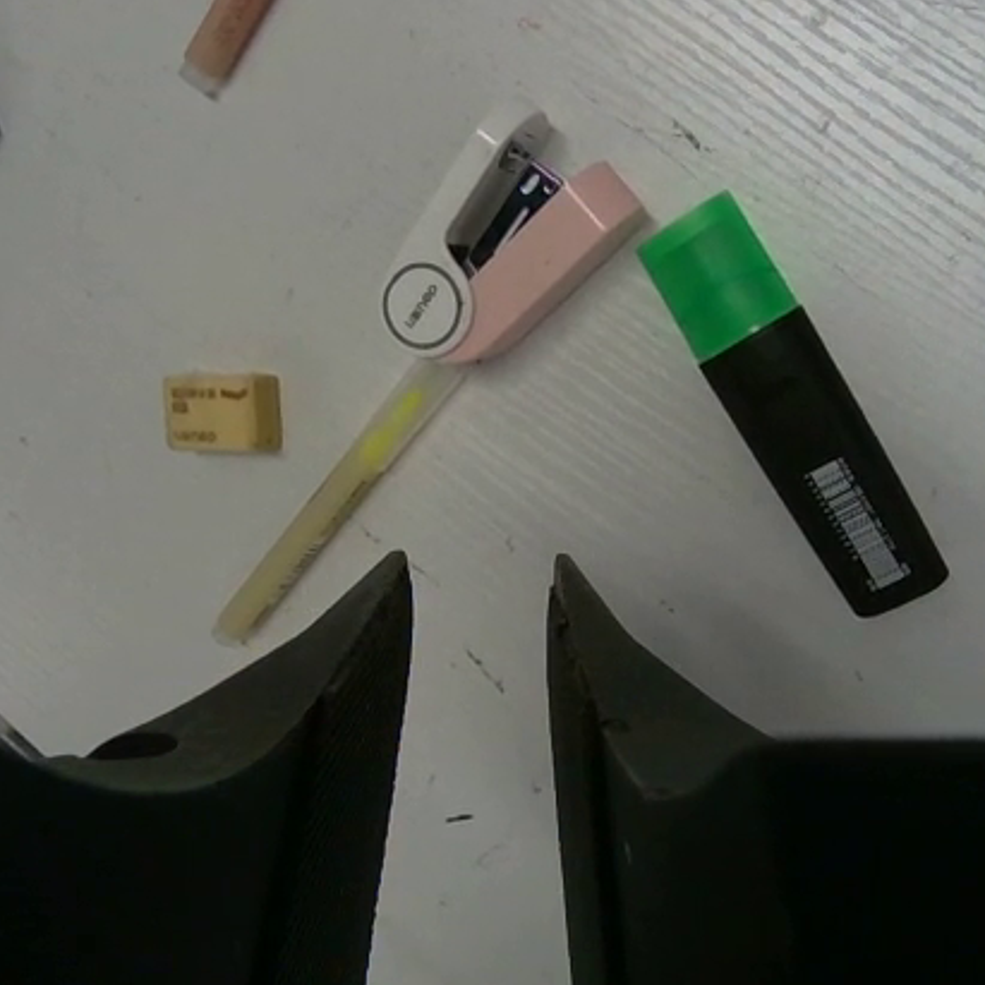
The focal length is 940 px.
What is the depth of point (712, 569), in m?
0.24
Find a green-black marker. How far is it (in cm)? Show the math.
Location: (760, 353)
Edges: (678, 222), (913, 598)
Apparent size = √((913 - 678)² + (598 - 222)²) = 443 px
Actual size ≈ 10.3 cm
Depth = focal length × actual size / apparent size = 940 × 10.3 / 443 = 21.9 cm
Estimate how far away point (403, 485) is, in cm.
27.1
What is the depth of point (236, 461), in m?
0.29
